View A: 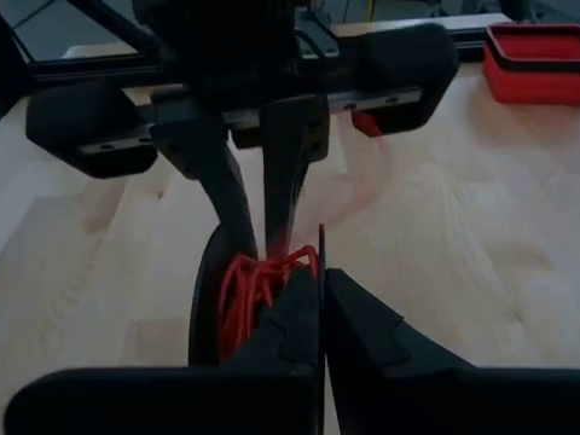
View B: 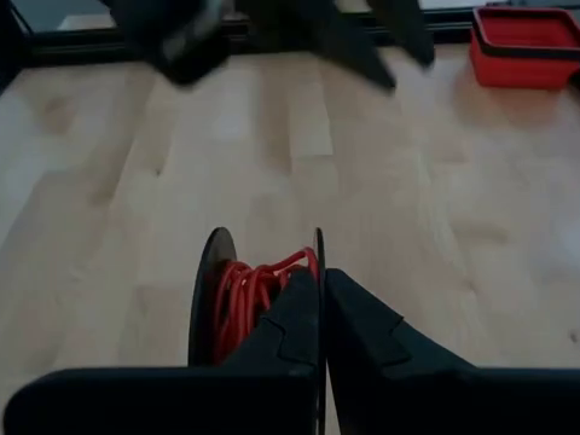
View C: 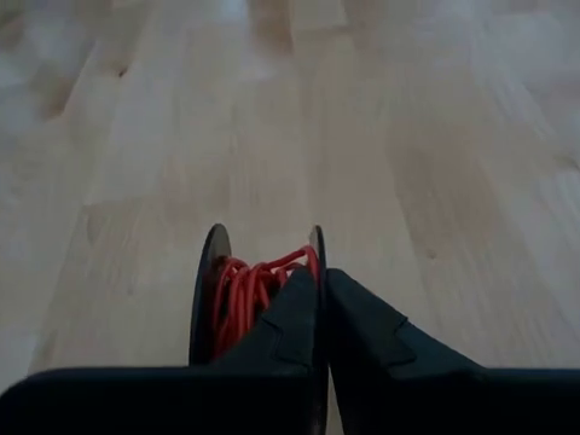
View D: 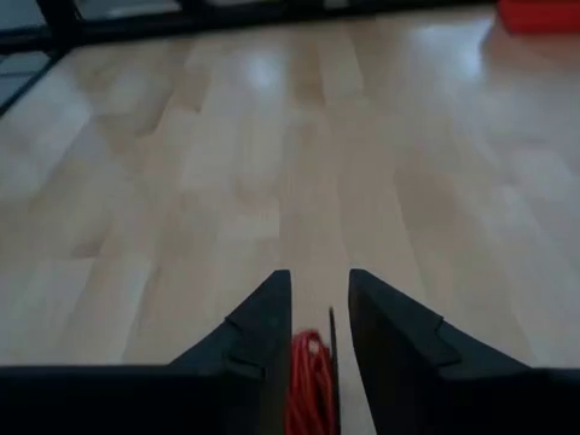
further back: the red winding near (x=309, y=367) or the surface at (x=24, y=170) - the surface at (x=24, y=170)
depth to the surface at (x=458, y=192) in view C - 186 mm
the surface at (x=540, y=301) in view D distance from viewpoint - 213 mm
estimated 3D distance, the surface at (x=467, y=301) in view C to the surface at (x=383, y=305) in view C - 92 mm
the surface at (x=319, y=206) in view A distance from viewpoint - 335 mm
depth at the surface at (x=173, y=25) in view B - 171 mm
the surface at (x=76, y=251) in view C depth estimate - 197 mm
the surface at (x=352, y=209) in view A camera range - 330 mm
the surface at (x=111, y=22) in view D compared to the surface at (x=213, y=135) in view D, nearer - the surface at (x=213, y=135) in view D
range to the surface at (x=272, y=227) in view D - 272 mm
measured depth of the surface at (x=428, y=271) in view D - 234 mm
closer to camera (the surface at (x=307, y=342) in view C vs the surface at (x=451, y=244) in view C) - the surface at (x=307, y=342) in view C
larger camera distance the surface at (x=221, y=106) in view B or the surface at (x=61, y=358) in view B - the surface at (x=221, y=106) in view B
